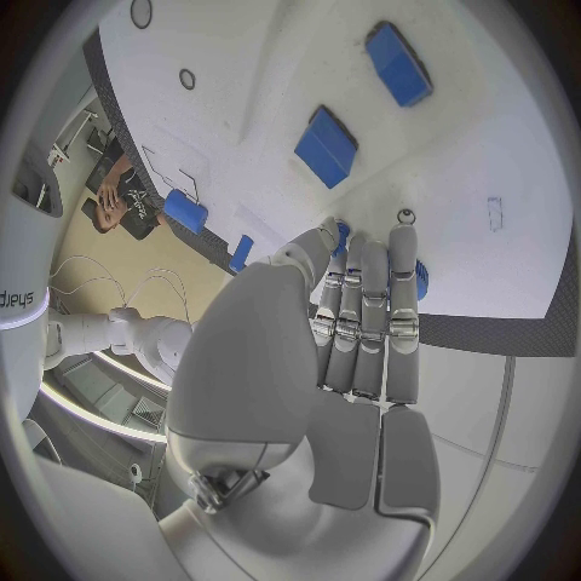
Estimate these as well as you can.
Query: Is the point at (426, 282) farther from the camera than the point at (235, 189), or is it the other way around?
1: the point at (426, 282)
2: the point at (235, 189)
Result: 2: the point at (235, 189)
Query: Is the point at (207, 182) farther from the camera than the point at (390, 208), or is it the other way around?
1: the point at (207, 182)
2: the point at (390, 208)
Result: 1: the point at (207, 182)
Query: Work out how far the point at (369, 224) is from the camera's viewpoint.
1: 10.1 centimetres
2: 5.0 centimetres
Result: 1: 10.1 centimetres
Query: From the viewpoint of this shot, is the point at (180, 132) under 20 centimetres away?
1: Yes
2: No
Result: 1: Yes
Query: Depth estimate for the point at (390, 218), please.
1: 8.7 centimetres
2: 15.9 centimetres
Result: 1: 8.7 centimetres
Query: distance the point at (180, 132) and the point at (207, 182)
1: 16.0 centimetres
2: 9.1 centimetres
3: 5.2 centimetres
Result: 3: 5.2 centimetres
